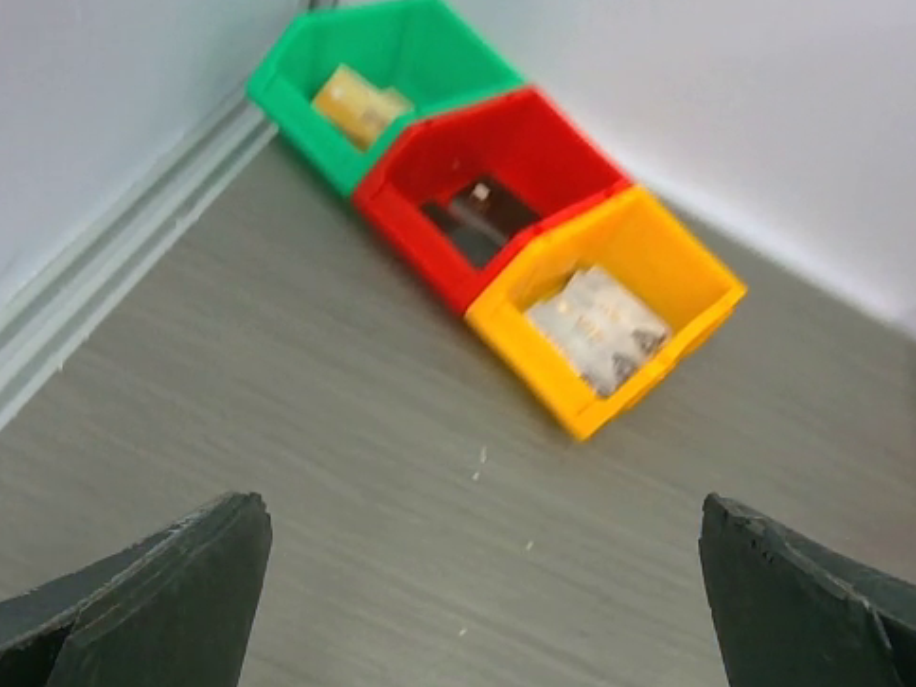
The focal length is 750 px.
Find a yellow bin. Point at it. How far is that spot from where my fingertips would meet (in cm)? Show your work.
Where the fingertips would meet: pixel (482, 513), depth ≈ 14.9 cm
Yellow bin: pixel (631, 233), depth ≈ 58.2 cm
Forward = object depth − fingertip depth = 58.2 − 14.9 = 43.3 cm
Right of the fingertips ≈ 10.6 cm
Down from the fingertips ≈ -16.6 cm
Total distance = √(forward² + right² + down²) = √(43.3² + 10.6² + (-16.6)²) = 47.6 cm
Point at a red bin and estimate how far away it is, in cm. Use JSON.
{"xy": [511, 139], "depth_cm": 60.8}
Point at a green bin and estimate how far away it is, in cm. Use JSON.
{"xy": [411, 44], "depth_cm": 60.9}
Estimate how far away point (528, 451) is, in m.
0.500
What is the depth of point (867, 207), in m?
0.701
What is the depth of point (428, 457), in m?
0.470
